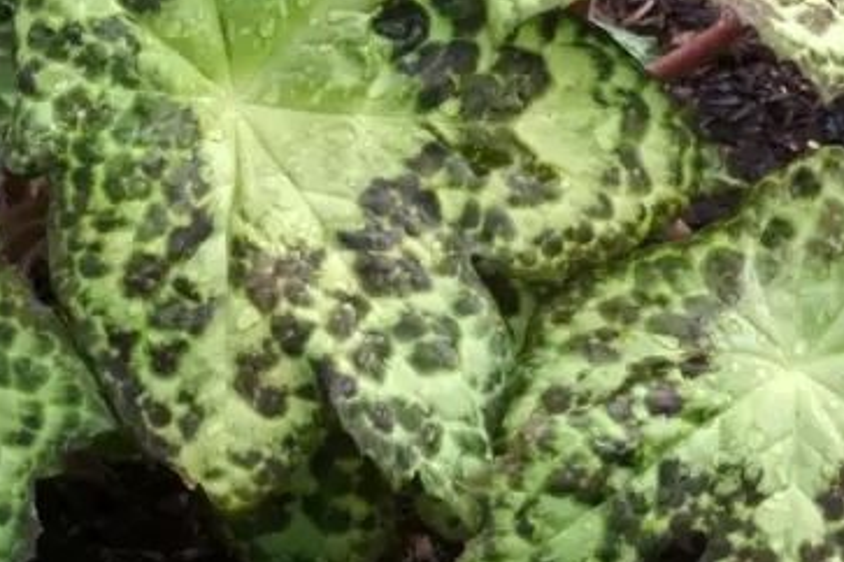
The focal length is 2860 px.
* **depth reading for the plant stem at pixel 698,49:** 73.1 centimetres
